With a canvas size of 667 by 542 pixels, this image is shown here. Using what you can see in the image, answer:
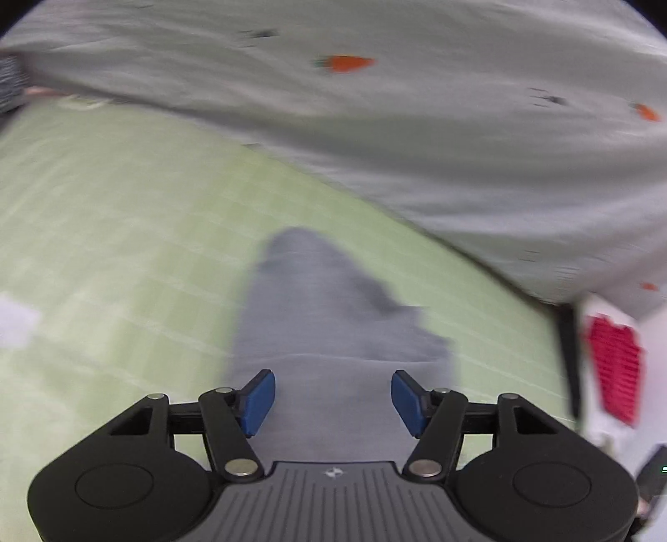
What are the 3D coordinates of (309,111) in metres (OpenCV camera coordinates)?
(-0.032, -0.268, 0.377)

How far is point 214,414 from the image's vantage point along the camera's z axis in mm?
82

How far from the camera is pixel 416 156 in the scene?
40.9cm

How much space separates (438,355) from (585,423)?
0.41m

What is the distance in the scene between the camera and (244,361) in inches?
8.53

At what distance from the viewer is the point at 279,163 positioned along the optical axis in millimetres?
377

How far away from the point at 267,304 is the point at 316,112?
29.8 centimetres

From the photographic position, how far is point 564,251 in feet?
1.41

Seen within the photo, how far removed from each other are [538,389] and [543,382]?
29 millimetres

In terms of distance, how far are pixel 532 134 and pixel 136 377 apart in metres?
0.53

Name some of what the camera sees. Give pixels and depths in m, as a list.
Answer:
- grey garment (329,317): 0.274 m

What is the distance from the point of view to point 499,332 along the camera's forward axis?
411 mm

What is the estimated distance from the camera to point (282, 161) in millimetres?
384

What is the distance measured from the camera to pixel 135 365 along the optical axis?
175mm

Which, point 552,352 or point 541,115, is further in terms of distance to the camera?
point 552,352

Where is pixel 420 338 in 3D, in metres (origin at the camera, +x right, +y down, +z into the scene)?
(0.091, 0.038, 0.313)

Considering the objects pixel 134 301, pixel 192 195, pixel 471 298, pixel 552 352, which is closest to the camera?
pixel 134 301

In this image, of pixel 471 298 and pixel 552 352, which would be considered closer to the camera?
pixel 471 298
